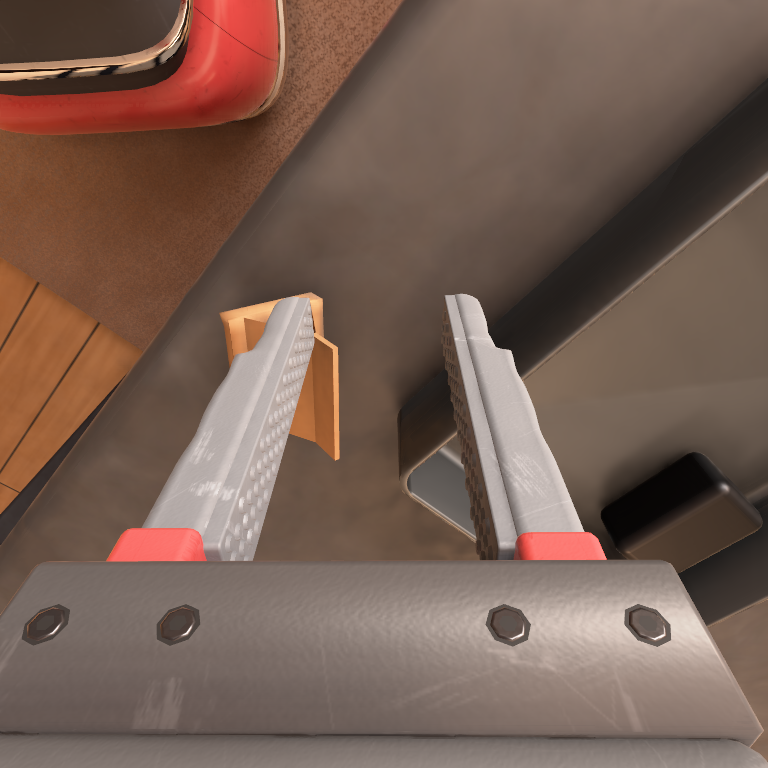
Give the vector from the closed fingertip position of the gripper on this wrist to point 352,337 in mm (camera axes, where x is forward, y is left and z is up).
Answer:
(54, 12, -1)

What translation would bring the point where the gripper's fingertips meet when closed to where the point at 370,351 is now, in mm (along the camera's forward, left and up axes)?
(58, 4, -7)

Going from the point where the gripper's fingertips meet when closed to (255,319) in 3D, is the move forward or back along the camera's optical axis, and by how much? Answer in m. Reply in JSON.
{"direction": "forward", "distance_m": 0.023}

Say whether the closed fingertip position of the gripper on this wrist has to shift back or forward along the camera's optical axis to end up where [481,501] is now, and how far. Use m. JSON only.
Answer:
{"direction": "back", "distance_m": 0.074}

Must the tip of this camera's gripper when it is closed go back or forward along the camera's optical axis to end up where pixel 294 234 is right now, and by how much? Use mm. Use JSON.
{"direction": "forward", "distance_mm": 31}

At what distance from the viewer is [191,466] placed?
0.308 ft

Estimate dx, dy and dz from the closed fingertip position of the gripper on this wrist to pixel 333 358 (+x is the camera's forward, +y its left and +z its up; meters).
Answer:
(0.002, 0.015, -0.013)

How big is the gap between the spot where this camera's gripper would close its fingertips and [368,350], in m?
0.06

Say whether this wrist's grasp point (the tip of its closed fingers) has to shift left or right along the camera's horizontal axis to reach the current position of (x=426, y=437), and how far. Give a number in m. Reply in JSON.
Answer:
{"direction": "right", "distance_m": 0.019}

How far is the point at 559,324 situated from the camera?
0.17 m

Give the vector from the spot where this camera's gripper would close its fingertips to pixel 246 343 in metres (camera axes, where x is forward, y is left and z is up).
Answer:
(0.025, 0.050, -0.006)

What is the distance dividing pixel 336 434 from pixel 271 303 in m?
0.06

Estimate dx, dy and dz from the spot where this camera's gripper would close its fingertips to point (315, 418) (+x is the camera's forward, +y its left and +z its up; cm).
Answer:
(2.7, 2.4, -3.5)

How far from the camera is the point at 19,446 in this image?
1218 mm

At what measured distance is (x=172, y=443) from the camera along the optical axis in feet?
0.83

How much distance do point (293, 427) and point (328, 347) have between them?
48 mm

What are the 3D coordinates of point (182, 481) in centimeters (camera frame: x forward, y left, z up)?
(9.0, 3.6, -1.8)

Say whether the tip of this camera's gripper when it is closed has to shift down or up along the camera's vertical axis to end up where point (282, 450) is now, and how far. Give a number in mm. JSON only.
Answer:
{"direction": "down", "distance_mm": 37}

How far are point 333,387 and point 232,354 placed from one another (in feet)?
0.15

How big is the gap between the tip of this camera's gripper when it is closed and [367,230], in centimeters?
4.9
